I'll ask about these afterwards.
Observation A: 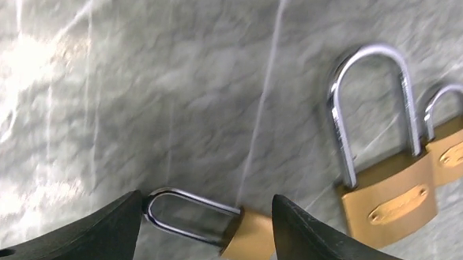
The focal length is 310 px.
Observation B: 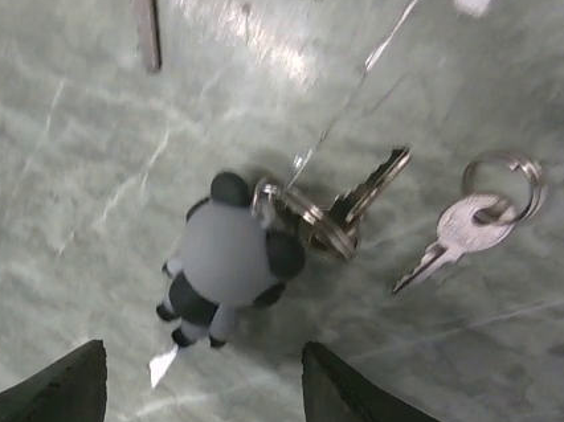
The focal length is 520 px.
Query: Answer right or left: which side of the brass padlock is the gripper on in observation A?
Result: left
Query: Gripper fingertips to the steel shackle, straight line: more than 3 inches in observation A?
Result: yes
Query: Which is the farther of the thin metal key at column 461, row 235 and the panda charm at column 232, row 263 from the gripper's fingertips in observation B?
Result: the thin metal key
